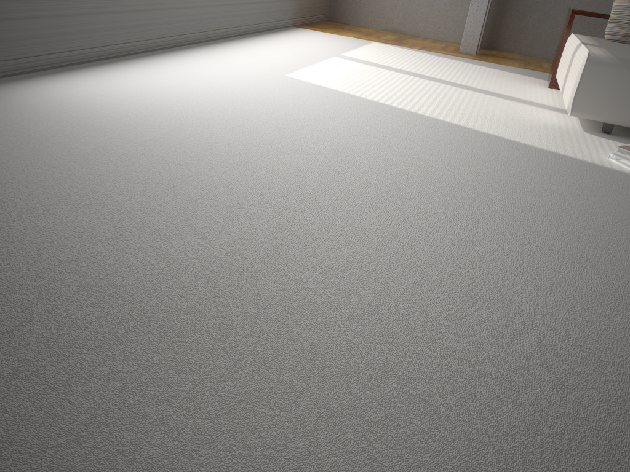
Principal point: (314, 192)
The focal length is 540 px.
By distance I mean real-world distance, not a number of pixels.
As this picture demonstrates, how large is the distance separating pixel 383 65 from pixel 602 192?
9.37 feet

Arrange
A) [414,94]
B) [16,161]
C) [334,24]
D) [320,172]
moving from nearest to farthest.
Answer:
[16,161] < [320,172] < [414,94] < [334,24]

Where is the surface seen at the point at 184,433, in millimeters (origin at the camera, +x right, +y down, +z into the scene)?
(-249, 459, 1034)

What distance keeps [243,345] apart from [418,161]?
1.63 metres

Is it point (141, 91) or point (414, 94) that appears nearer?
point (141, 91)

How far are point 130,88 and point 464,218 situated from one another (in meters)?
2.12

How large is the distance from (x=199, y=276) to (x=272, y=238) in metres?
0.33

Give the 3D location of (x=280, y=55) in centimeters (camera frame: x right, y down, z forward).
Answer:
(-31, -124, 490)

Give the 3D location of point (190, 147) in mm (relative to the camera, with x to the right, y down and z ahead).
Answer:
(-560, -201, 2443)

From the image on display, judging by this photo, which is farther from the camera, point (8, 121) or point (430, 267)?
point (8, 121)

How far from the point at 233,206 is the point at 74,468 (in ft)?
3.63

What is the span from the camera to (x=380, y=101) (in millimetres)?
3739

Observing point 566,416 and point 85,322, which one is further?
point 85,322

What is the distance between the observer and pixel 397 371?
1270 mm

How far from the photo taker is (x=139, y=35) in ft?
13.5

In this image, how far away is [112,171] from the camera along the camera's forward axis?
210 cm

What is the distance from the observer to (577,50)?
402 centimetres

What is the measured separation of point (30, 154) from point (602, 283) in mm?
2143

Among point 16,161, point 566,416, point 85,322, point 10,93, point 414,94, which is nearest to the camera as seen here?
point 566,416

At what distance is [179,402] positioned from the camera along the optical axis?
1.10 m

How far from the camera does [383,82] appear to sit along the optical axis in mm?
4380

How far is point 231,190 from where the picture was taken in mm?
2081

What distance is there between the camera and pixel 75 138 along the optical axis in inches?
93.0
